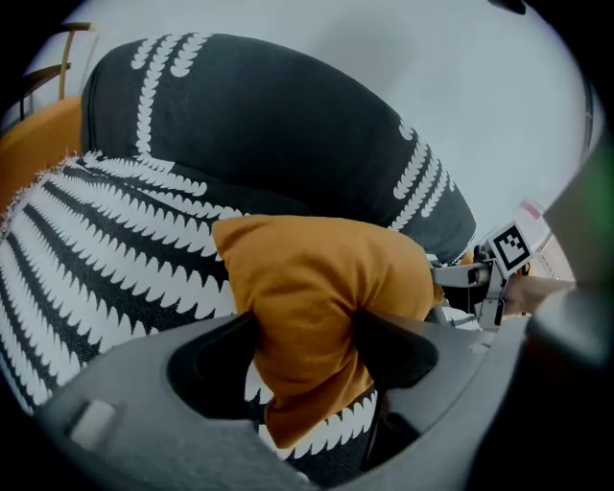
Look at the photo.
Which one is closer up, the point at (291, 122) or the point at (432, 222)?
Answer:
point at (291, 122)
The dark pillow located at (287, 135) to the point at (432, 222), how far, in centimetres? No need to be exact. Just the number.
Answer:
48
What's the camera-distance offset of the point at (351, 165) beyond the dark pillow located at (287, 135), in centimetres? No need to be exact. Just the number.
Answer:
4
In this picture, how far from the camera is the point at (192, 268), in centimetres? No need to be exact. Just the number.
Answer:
12
